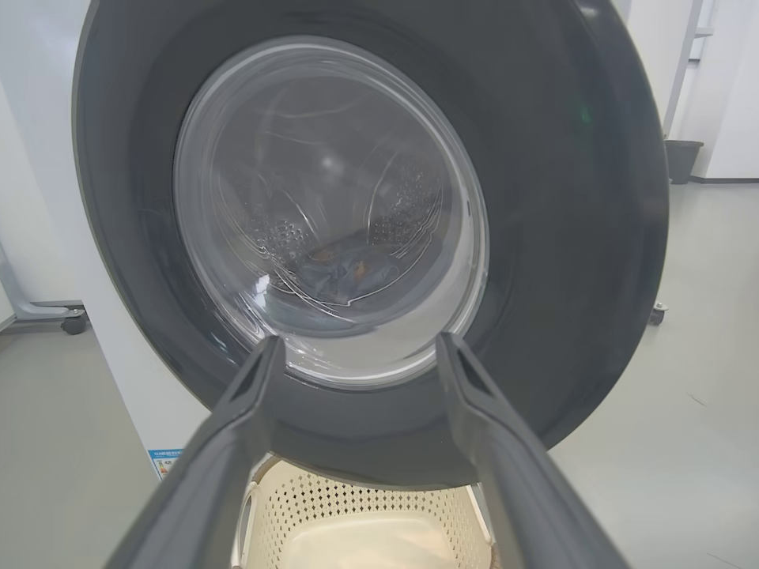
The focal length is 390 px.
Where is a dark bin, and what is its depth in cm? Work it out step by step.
Position in the image: (681, 148)
Opposite edges: (684, 141), (684, 183)
Size in the image = 183 − 141 = 42 px
True size ≈ 26.4 cm
Depth = focal length × true size / size in the image = 390 × 26.4 / 42 = 245.1 cm
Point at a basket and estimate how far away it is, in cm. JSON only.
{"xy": [319, 522], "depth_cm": 51.7}
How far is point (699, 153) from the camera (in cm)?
230.8
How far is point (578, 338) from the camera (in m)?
0.223
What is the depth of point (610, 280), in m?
0.204
